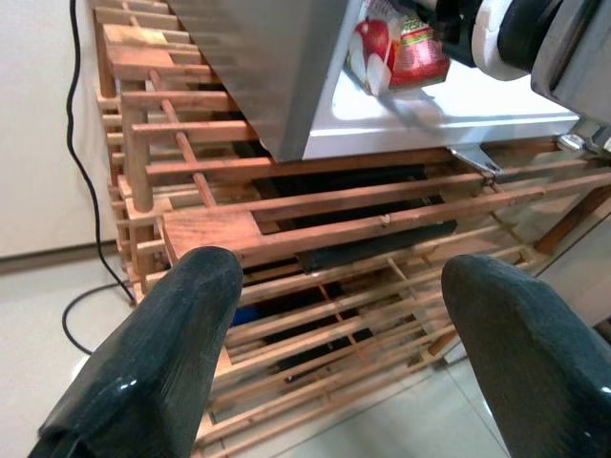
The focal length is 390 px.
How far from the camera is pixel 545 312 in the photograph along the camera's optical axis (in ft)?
0.222

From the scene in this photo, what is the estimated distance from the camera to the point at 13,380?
69.6 cm

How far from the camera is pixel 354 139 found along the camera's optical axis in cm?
28.2

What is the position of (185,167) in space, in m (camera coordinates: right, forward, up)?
(-0.078, 0.245, 0.039)

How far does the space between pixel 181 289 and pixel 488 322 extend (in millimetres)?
64

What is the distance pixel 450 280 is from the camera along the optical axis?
10.1 centimetres

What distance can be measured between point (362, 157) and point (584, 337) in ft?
0.851

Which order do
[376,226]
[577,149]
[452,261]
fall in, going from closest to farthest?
1. [452,261]
2. [376,226]
3. [577,149]

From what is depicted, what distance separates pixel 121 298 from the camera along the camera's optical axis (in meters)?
0.851

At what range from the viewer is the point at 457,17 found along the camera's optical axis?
20.5 cm

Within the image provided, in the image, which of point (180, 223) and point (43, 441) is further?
point (180, 223)

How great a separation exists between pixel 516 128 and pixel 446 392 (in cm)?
74.6

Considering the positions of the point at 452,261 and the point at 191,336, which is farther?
the point at 452,261

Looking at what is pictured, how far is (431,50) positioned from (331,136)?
0.354 feet

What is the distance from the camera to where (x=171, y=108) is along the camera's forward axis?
0.289 meters

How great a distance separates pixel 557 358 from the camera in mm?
60

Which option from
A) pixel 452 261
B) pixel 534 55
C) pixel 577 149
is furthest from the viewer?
pixel 577 149

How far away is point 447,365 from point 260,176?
0.890m

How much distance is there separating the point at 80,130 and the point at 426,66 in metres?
0.564

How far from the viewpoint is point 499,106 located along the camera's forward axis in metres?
0.370

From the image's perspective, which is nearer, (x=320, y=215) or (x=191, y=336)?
(x=191, y=336)

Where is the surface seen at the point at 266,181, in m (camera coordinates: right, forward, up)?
(-0.031, 0.289, 0.035)

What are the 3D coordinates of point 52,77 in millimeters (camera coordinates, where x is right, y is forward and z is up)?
(-370, 555, 220)
